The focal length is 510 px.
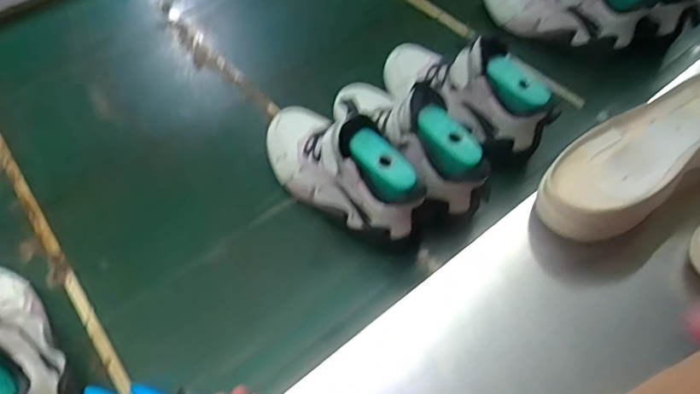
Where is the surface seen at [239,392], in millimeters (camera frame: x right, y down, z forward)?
(-84, 149, 387)

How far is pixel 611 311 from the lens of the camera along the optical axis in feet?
1.552

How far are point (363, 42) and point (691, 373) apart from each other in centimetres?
61.5

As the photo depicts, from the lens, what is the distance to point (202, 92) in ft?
2.327

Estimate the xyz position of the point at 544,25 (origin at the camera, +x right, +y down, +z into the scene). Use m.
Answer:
(0.258, -0.228, 0.674)

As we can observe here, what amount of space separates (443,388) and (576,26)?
1.579 ft

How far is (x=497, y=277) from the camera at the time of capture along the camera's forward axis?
49.1cm

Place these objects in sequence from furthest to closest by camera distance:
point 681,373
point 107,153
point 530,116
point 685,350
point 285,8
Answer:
1. point 285,8
2. point 107,153
3. point 530,116
4. point 685,350
5. point 681,373

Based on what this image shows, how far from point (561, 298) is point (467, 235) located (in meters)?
0.116

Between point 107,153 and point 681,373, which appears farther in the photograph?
point 107,153

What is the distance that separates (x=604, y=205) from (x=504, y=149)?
0.419 ft

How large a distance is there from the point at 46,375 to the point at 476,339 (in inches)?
14.61

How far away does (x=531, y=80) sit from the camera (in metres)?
0.522

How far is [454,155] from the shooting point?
0.485 m

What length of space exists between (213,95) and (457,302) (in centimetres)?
43.7

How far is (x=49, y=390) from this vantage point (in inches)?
16.72

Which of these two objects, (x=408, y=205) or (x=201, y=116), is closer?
(x=408, y=205)

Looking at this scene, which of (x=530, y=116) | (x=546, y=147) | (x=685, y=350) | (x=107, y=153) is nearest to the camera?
(x=685, y=350)

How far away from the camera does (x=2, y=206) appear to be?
60.7 cm

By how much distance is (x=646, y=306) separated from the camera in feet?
1.552

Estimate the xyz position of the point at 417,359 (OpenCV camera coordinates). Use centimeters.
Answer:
(6.0, 14.4, 44.8)

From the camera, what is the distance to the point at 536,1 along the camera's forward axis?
665 mm

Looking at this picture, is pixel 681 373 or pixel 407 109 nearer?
pixel 681 373
